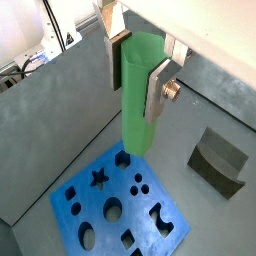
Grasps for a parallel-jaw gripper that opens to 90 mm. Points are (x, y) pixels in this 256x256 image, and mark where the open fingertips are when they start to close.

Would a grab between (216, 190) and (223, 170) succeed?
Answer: Yes

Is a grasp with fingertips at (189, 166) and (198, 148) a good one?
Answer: No

